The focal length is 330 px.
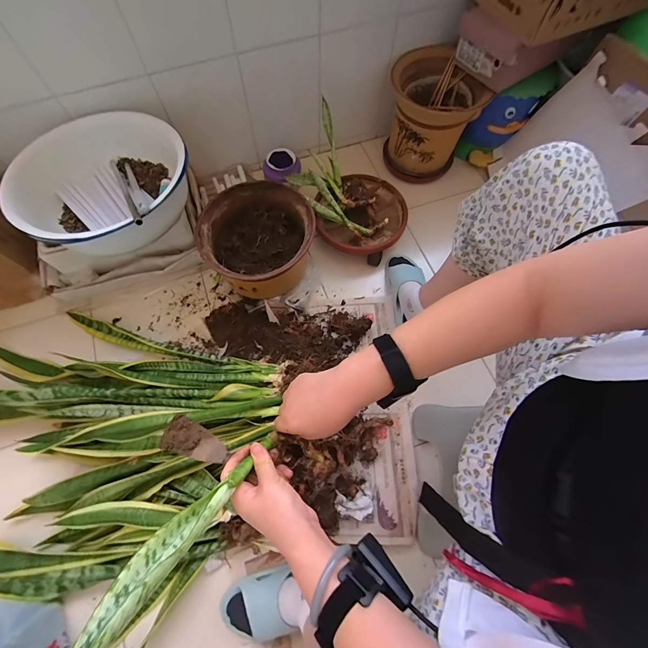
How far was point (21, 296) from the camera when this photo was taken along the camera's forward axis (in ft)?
2.71

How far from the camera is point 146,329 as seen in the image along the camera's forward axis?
82.6 centimetres

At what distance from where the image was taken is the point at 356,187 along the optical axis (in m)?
0.88

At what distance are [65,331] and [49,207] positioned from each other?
0.38 metres

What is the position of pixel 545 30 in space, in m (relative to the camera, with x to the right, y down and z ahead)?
(0.483, -0.647, 0.714)

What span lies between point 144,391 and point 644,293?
0.74m

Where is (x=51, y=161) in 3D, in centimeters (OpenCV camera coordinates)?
(-61.1, -36.5, 68.6)

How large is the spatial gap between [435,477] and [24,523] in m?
0.85

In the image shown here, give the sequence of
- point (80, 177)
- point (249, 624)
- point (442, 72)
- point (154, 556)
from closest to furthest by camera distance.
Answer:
point (154, 556) < point (249, 624) < point (80, 177) < point (442, 72)

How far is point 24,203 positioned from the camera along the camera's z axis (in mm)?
645

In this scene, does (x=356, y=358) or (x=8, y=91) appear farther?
(x=8, y=91)

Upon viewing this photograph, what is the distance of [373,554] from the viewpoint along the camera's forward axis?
371 millimetres

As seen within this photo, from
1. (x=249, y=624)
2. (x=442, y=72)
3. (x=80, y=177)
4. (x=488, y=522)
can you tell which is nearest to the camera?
(x=488, y=522)

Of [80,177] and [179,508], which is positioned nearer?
[179,508]

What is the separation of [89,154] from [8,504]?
0.78 m

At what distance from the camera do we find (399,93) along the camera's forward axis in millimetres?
835

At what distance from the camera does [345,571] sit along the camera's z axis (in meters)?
0.33

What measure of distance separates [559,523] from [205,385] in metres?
0.60

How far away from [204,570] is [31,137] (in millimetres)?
1023

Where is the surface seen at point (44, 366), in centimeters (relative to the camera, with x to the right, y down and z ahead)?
(-69.0, 10.2, 77.5)

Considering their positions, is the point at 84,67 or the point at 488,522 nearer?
the point at 488,522

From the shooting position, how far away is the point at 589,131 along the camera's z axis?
2.763ft

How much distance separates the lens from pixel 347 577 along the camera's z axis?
1.065ft
